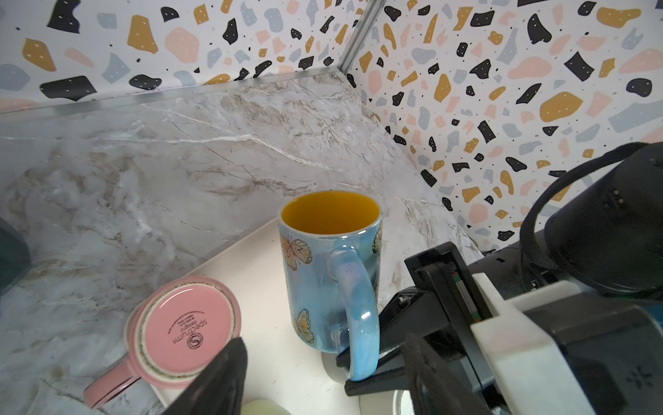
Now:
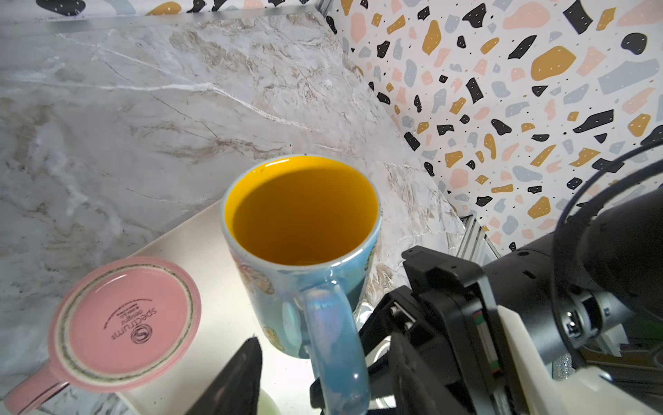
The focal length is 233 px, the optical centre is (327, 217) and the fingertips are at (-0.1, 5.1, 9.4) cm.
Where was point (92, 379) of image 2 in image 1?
[158, 374]
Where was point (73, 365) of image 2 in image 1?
[145, 360]
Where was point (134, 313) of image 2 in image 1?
[190, 323]
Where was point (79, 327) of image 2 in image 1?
[152, 330]
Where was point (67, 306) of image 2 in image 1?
[144, 313]
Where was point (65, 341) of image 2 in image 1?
[142, 340]
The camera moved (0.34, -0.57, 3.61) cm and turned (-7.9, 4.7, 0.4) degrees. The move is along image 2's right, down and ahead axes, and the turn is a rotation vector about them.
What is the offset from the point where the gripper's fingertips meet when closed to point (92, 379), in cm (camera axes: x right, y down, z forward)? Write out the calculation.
In image 1: (158, 374)
Lens distortion: small
Corrected for the turn = (158, 374) rotated by (7.9, -4.7, -0.4) degrees = (143, 340)
Shift in x = 143 − 92 = 51 px
Pixels from centre = 143 − 327 = -184 px
Depth = (focal length × move right − pixels from centre × move ahead) / shift = (233 × 0.34 − (-184) × 3.61) / 51 = (79.22 − (-664.24)) / 51 = 743.46 / 51 = 14.6 cm
Right of the camera ≈ -14.9 cm
Down from the camera ≈ 9.5 cm
Offset = (right, down, depth) − fingertips = (-14.9, 9.5, 14.6) − (-0.1, 5.1, 9.4) = (-14.8, 4.4, 5.2) cm
Between the fingers? no
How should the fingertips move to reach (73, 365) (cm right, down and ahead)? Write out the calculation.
In image 1: (145, 360)
Lens distortion: small
Corrected for the turn = (145, 360) rotated by (7.9, -4.7, -0.4) degrees = (128, 328)
Shift in x = 128 − 73 = 55 px
Pixels from centre = 128 − 327 = -199 px
Depth = (focal length × move right − pixels from centre × move ahead) / shift = (233 × 0.34 − (-199) × 3.61) / 55 = (79.22 − (-718.39)) / 55 = 797.61 / 55 = 14.5 cm
Right of the camera ≈ -16.0 cm
Down from the camera ≈ 8.6 cm
Offset = (right, down, depth) − fingertips = (-16.0, 8.6, 14.5) − (-0.1, 5.1, 9.4) = (-15.9, 3.5, 5.1) cm
Between the fingers? no
